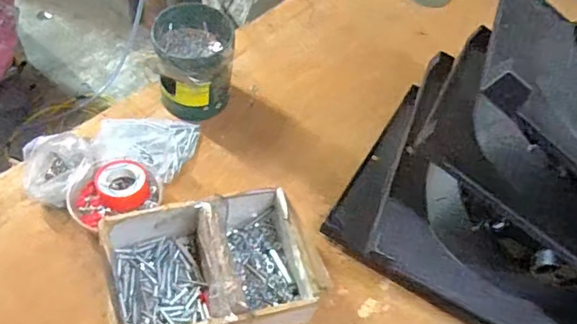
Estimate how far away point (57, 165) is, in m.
0.644
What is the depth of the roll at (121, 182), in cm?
65.3
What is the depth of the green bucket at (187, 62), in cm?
74.2
